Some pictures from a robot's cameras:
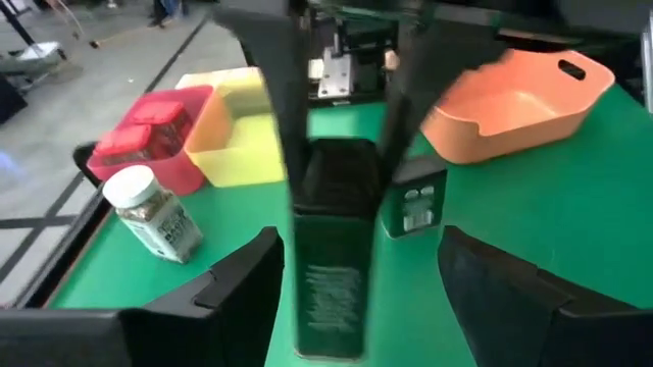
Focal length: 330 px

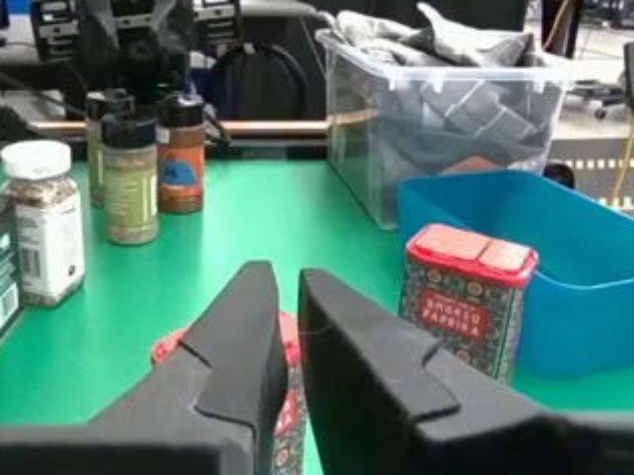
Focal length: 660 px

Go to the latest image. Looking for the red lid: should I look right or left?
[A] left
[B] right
B
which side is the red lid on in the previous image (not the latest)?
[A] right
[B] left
B
